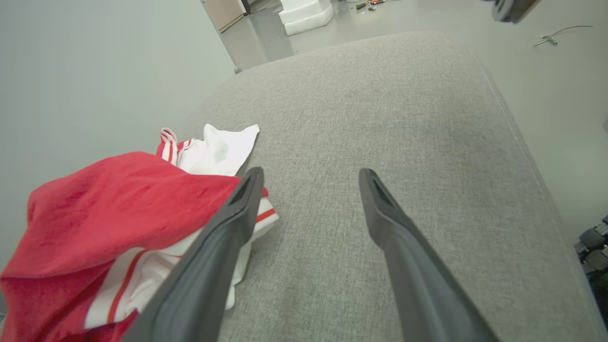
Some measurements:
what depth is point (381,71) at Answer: 31.2cm
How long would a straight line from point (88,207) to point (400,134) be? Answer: 24.9cm
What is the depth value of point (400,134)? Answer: 21.8cm
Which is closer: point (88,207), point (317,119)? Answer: point (88,207)
